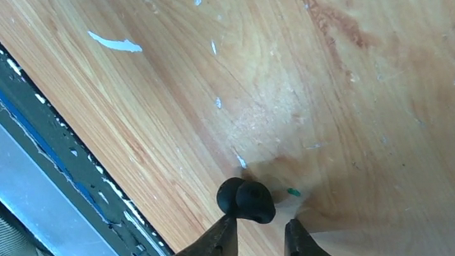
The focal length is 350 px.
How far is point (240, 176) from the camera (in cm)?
15.1
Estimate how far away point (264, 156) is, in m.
0.134
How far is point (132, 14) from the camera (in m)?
0.127
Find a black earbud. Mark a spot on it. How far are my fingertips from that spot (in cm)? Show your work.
Where the fingertips would meet: at (260, 223), depth: about 14.9 cm
Black earbud: at (245, 201), depth: about 14.4 cm
Ahead = object depth - fingertip depth = 14.4 - 14.9 = -0.5 cm
Right of the fingertips: about -0.6 cm
Down from the fingertips: about -1.0 cm
Total distance = sqrt(ahead^2 + right^2 + down^2) = sqrt((-0.5)^2 + (-0.6)^2 + (-1.0)^2) = 1.3 cm
